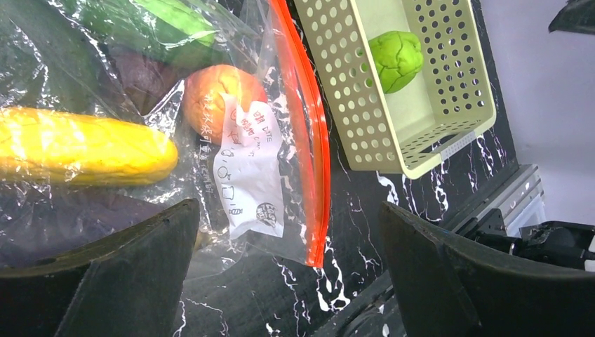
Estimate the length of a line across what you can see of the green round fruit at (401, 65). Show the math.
Actual span ≈ 6.0 cm
Edges: (391, 31), (407, 84)
Apparent span = √((407 − 391)² + (84 − 31)²) = 55 px
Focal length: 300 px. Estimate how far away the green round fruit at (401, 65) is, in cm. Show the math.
Depth = focal length × actual span / apparent span = 300 × 6.0 / 55 = 32.7 cm
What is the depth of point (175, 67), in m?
0.204
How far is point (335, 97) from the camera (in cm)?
33.0
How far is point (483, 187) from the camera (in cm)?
53.2
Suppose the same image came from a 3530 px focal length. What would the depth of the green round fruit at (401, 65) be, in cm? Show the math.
Depth = focal length × actual span / apparent span = 3530 × 6.0 / 55 = 385.1 cm
